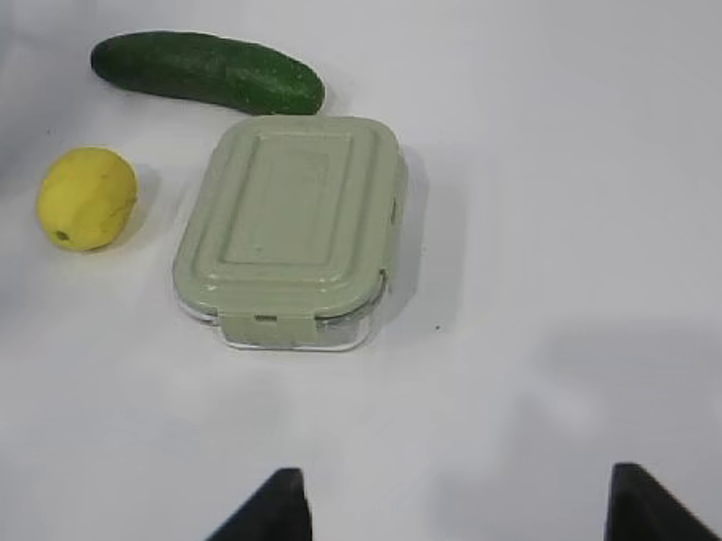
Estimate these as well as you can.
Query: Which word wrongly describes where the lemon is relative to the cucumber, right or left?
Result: right
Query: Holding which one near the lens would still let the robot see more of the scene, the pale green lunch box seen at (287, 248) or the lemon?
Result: the lemon
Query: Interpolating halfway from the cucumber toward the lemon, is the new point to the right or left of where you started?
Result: left
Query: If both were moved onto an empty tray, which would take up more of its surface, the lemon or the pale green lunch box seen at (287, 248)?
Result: the pale green lunch box
